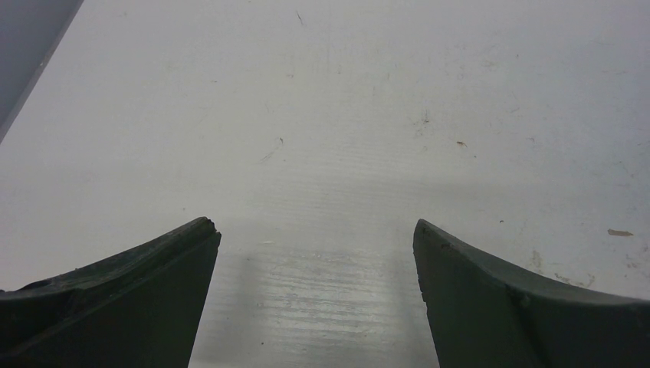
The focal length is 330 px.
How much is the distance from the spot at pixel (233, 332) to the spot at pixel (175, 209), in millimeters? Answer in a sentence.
The real-world distance between the spot at pixel (233, 332) and the spot at pixel (175, 209) is approximately 81 mm.
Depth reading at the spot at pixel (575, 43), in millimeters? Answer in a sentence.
The camera sees the spot at pixel (575, 43) at a depth of 245 mm.
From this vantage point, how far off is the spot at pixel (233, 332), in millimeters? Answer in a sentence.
The spot at pixel (233, 332) has a depth from the camera of 170 mm.
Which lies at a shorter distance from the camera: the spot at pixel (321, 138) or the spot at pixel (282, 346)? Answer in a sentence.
In this photo, of the spot at pixel (321, 138) and the spot at pixel (282, 346), the one closer to the camera is the spot at pixel (282, 346).
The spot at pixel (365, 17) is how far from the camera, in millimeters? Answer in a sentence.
The estimated depth of the spot at pixel (365, 17) from the camera is 267 mm.
